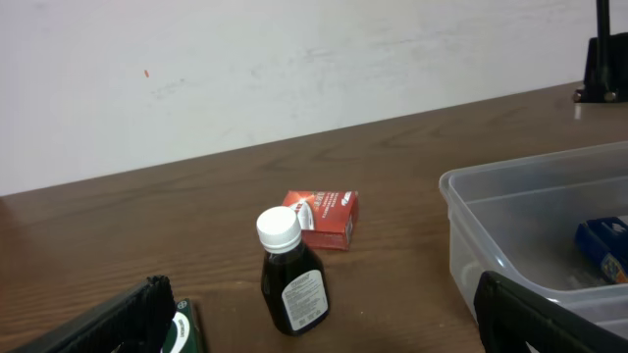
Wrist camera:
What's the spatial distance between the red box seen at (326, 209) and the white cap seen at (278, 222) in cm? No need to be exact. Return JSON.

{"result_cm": 13}

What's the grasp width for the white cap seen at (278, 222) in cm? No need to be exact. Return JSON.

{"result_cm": 3}

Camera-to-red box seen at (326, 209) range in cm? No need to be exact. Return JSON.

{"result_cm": 35}

